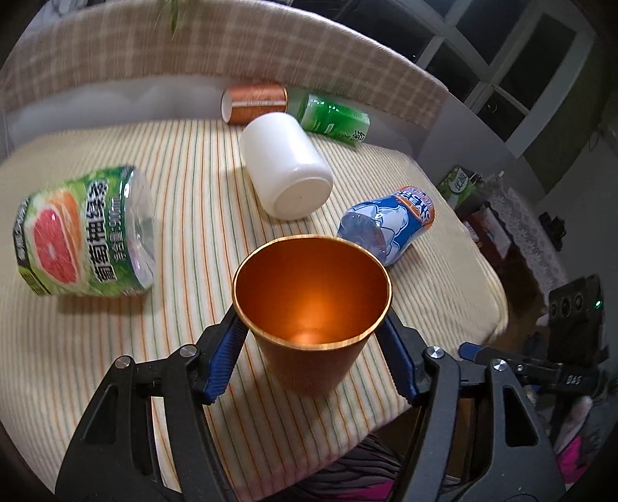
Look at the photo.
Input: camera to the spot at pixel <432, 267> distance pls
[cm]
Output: Looks like 28.8 cm.
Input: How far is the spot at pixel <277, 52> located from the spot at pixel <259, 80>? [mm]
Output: Around 55 mm.
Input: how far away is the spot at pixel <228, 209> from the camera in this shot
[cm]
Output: I'd say 21.7 cm.
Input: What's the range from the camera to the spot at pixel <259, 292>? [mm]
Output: Somewhere near 117 mm.
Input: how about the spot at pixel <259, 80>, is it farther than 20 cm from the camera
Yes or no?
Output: Yes.
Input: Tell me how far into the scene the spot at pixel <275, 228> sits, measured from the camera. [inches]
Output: About 8.9 in from the camera.
